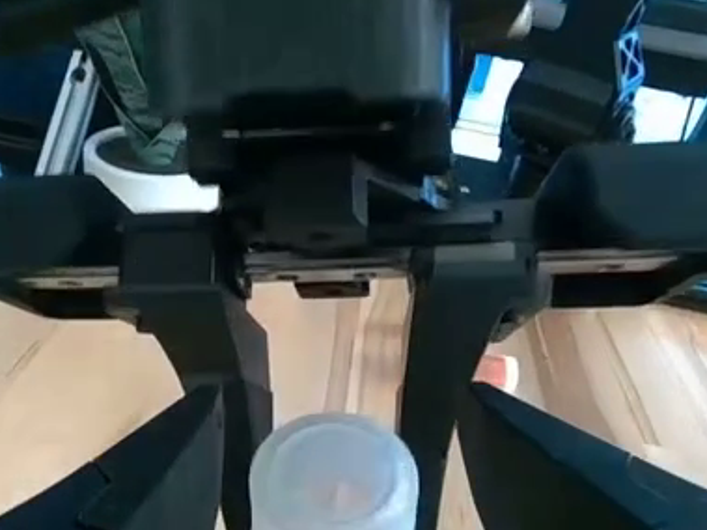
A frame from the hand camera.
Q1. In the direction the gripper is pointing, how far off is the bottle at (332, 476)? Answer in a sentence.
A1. Along the tool axis, the bottle at (332, 476) sits beyond the tool tip by 0.007 metres.

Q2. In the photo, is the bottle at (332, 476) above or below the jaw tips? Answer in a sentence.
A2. The bottle at (332, 476) appears below the jaw tips in the photo.

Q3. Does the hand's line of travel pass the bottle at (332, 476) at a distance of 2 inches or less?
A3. Yes

